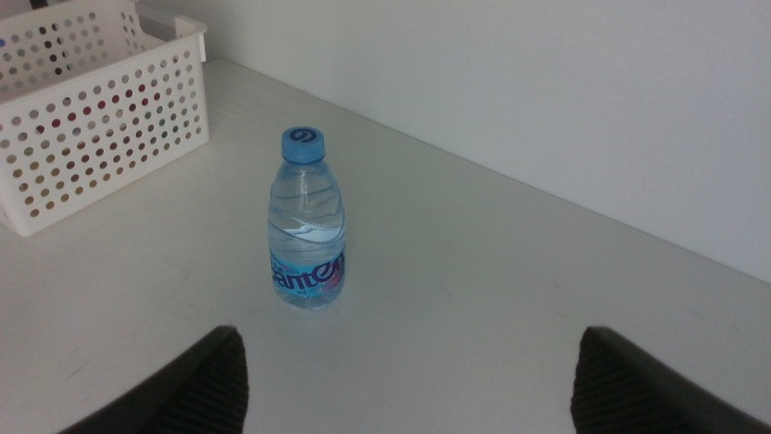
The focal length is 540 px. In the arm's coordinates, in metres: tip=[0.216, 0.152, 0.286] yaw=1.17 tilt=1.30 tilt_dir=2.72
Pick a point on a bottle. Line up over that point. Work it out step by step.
Bottle: pixel (306, 215)
Going straight down, the gripper lands: below the picture
Error right in the picture ≈ -0.057 m
Error up in the picture ≈ 0.256 m
Picture right, in the arm's axes = (cos(yaw), sin(yaw)) = (cos(1.17), sin(1.17)) = (0.390, 0.921)
Picture up, in the arm's axes = (-sin(yaw), cos(yaw)) = (-0.921, 0.390)
Move = error right × picture right + error up × picture up = -0.057 × (0.390, 0.921) + 0.256 × (-0.921, 0.390) = (-0.258, 0.047) m
New position = tip + move = (0.216, 0.152) + (-0.258, 0.047) = (-0.042, 0.199) m
Length of the move = √((-0.258)² + 0.047²) = 0.262 m
Lined up before moving (within 0.02 m)? 0.262 ≥ 0.02, so no
